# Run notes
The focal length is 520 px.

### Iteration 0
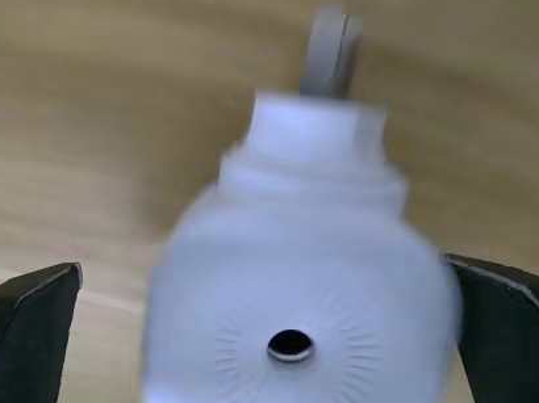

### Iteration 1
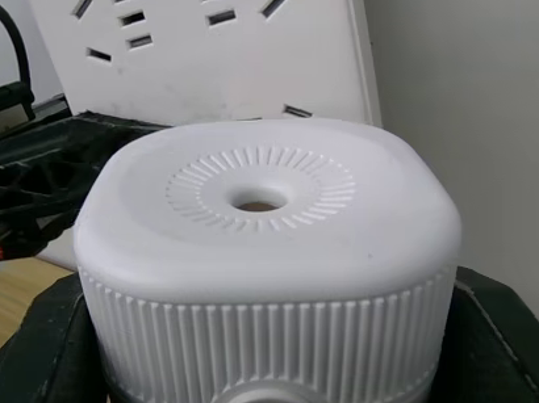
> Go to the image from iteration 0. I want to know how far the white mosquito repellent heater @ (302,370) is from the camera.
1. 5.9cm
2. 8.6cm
2.
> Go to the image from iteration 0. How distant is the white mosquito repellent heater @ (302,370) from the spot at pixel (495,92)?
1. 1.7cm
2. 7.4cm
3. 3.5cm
2.
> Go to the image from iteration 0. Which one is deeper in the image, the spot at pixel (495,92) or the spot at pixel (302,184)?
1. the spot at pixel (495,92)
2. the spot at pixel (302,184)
1.
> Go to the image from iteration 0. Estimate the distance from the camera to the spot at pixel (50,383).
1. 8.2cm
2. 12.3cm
1.
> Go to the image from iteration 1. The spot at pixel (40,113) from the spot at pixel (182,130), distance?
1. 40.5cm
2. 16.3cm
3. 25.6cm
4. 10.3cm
4.
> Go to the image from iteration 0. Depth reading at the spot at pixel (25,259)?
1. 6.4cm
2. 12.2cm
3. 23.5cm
2.
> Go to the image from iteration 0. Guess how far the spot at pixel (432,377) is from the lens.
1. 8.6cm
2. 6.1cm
1.
